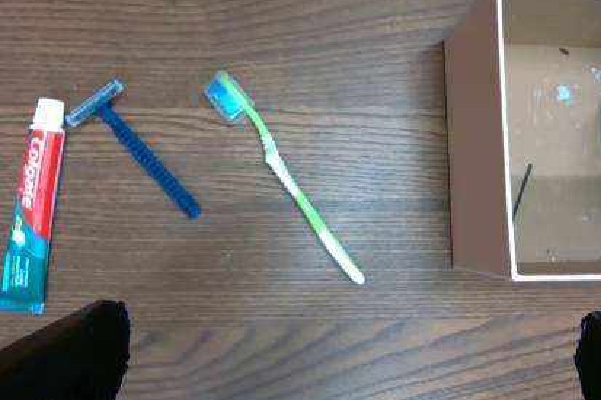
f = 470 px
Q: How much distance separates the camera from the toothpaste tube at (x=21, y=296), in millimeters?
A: It's 313 millimeters away.
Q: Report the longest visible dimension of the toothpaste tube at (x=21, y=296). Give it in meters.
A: 0.145 meters or so.
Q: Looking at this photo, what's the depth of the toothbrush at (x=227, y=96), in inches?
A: I'd estimate 13.7 inches.
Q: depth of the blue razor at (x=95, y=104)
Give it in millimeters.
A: I'd say 332 millimeters.
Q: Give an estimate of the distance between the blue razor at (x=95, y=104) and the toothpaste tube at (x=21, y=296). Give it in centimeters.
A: About 13.8 centimeters apart.
